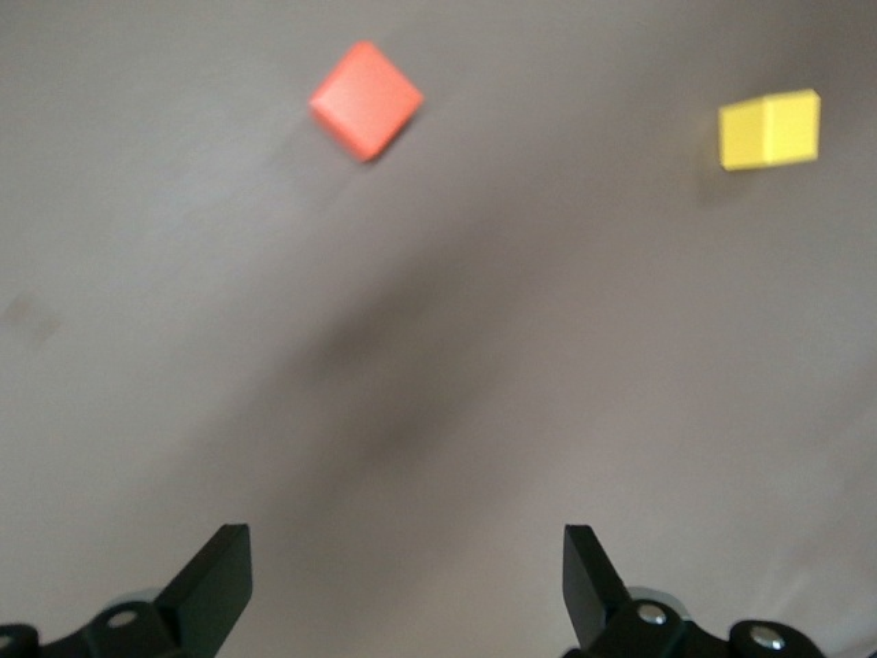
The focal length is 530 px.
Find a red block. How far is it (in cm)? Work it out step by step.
Pixel: (363, 103)
Edges: (334, 135), (395, 68)
Apparent span = sqrt((395 - 334)^2 + (135 - 68)^2) = 91 px
Physical span: about 5.6 cm
Distance = focal length * physical span / apparent span = 530 * 5.6 / 91 = 32.6 cm
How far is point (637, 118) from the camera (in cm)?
43.0
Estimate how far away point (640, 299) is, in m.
0.467
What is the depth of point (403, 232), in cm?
40.0
